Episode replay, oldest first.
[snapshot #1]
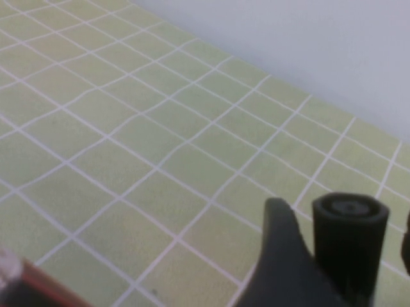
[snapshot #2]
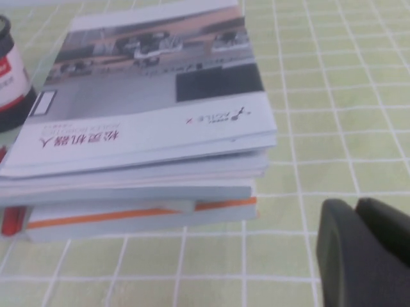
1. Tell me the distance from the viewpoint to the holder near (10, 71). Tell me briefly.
428 mm or so.
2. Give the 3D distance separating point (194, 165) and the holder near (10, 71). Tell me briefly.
Looks like 264 mm.
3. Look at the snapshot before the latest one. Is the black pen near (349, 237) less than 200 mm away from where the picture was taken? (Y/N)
Y.
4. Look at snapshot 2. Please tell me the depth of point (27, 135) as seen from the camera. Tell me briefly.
It's about 326 mm away.
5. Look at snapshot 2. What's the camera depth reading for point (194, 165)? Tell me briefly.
Roughly 293 mm.
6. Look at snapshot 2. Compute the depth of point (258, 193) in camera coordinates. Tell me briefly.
335 mm.
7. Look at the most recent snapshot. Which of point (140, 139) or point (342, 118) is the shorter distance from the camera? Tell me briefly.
That's point (140, 139).
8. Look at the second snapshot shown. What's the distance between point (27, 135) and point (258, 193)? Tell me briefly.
The distance is about 201 mm.
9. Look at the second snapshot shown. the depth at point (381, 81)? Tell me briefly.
About 443 mm.
